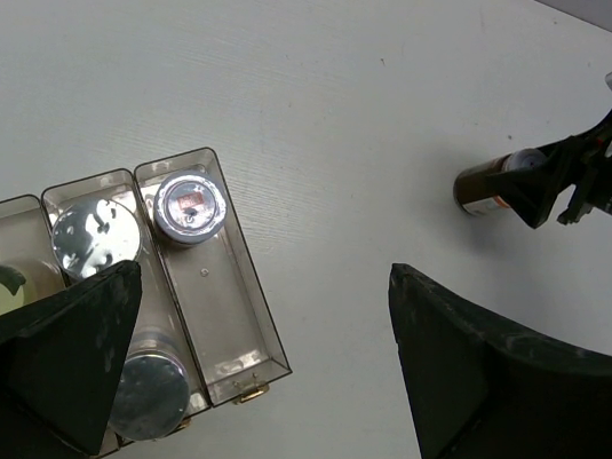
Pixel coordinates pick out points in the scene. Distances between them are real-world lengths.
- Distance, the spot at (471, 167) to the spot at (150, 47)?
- About 16.4 inches.
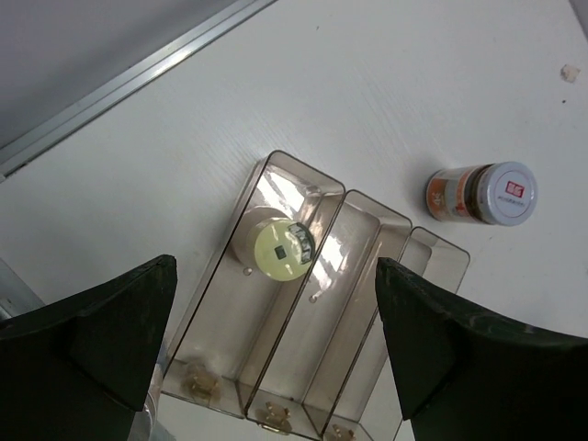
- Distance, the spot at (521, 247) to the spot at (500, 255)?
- About 1.4 inches.
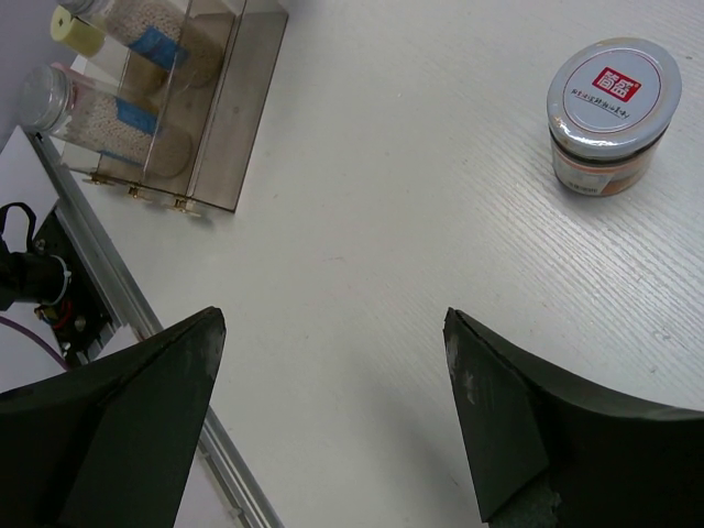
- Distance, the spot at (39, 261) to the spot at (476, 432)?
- About 23.4 inches.
